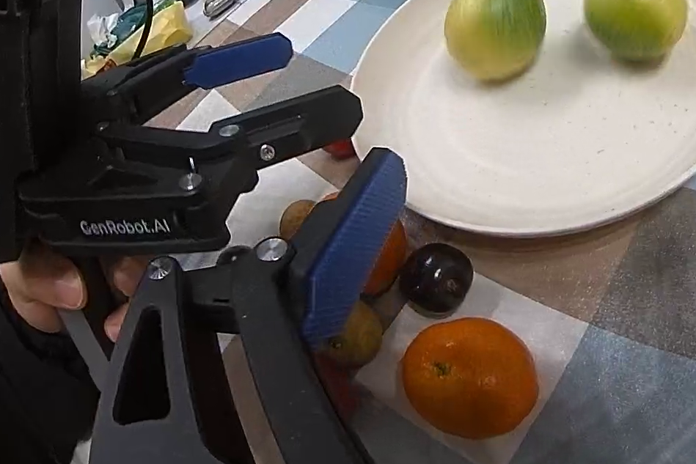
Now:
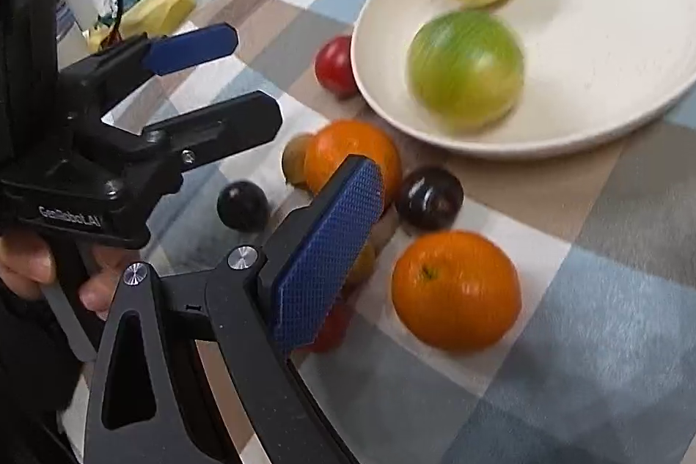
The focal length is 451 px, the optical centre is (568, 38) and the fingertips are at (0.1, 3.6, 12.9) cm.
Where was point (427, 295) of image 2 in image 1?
[439, 386]
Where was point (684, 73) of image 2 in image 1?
out of view
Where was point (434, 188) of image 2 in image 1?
[441, 268]
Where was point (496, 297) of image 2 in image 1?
[511, 385]
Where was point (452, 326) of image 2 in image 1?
[467, 414]
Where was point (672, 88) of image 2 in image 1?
[693, 154]
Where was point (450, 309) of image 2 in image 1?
[465, 398]
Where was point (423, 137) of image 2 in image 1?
[427, 213]
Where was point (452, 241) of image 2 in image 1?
[463, 330]
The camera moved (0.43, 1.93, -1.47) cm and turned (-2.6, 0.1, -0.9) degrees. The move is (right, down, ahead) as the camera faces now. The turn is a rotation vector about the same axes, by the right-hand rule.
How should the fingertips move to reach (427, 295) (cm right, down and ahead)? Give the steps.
Match in image 1: (439, 386)
Lens distortion: too large to triangulate
Estimated depth ~ 12.0 cm
Right of the camera ~ -4.5 cm
Down from the camera ~ 8.1 cm
Offset = (right, down, depth) - fingertips = (-4.5, 8.1, 12.0) - (0.1, 3.6, 12.9) = (-4.6, 4.5, -0.9) cm
Between the fingers? no
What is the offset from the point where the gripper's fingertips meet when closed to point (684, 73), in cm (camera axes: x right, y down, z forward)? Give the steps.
Match in image 1: out of view, so can't triangulate
Estimated depth ~ 20.7 cm
Right of the camera ~ 5.5 cm
Down from the camera ~ 1.7 cm
Offset = (right, down, depth) - fingertips = (5.5, 1.7, 20.7) - (0.1, 3.6, 12.9) = (5.4, -1.9, 7.8) cm
Between the fingers? no
